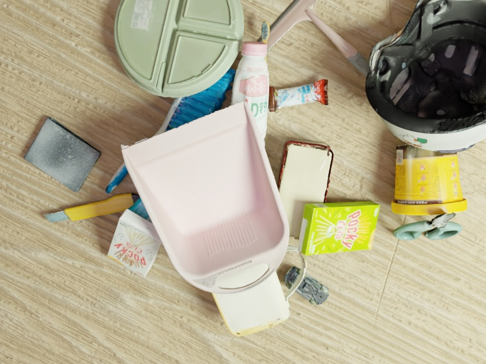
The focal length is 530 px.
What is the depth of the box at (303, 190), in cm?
92.7
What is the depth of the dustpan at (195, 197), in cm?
85.5
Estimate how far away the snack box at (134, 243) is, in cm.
96.6
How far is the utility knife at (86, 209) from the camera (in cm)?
100.9
